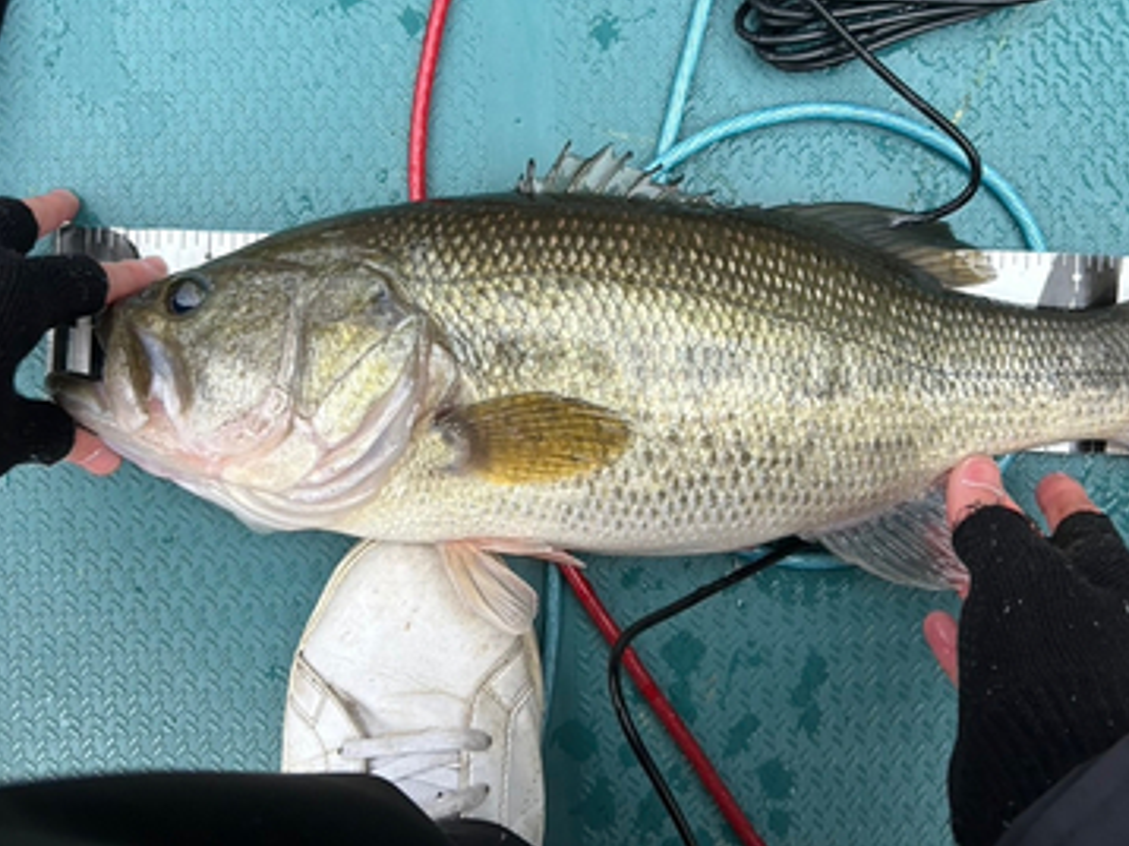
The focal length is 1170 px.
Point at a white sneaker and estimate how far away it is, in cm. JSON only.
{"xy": [417, 692], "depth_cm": 53.6}
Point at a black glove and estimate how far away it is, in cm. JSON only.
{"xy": [1042, 661], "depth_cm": 39.1}
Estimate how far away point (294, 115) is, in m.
0.575
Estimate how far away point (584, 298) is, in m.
0.460
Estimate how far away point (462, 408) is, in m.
0.461
